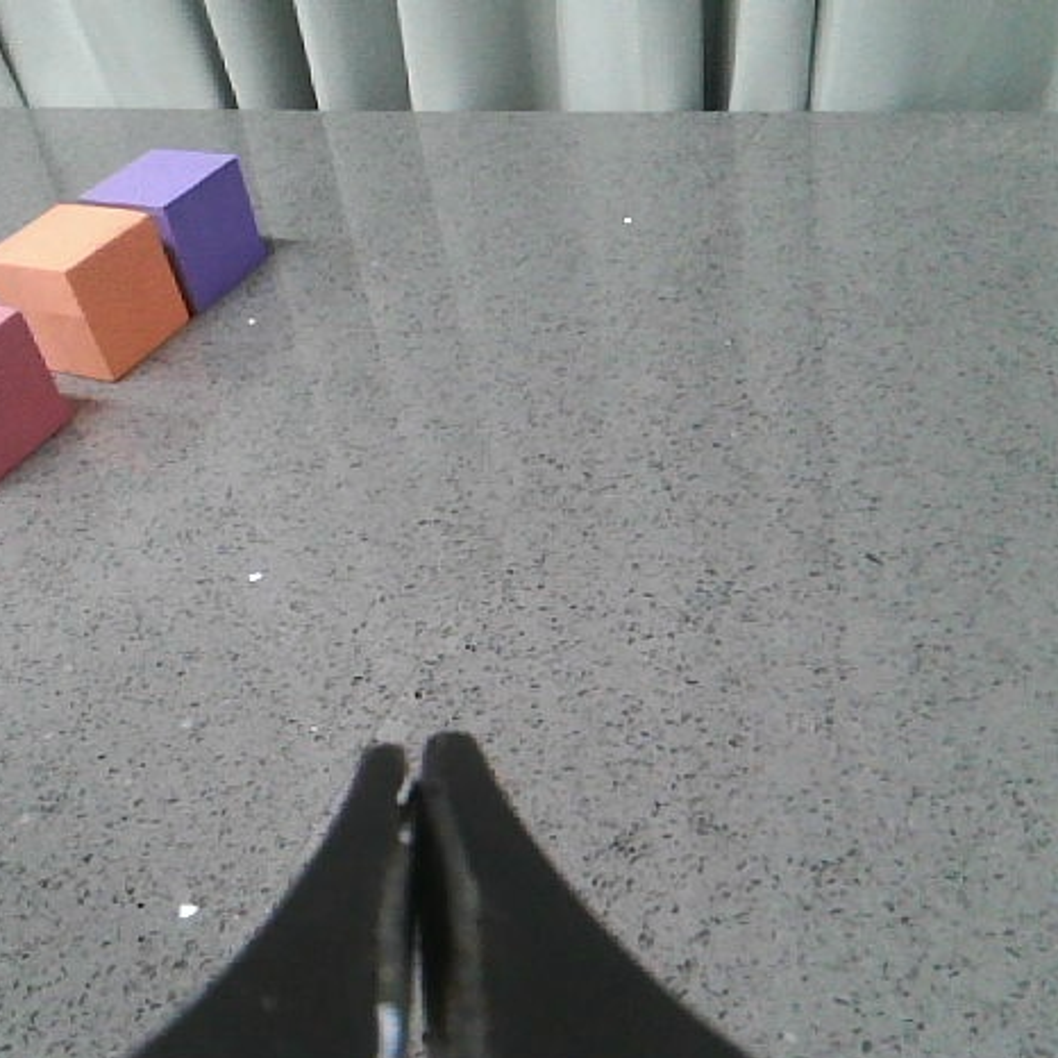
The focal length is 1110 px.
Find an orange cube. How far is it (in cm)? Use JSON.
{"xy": [87, 271], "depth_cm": 51.6}
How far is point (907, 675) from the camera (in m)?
0.33
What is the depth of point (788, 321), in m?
0.48
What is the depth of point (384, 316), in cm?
54.4
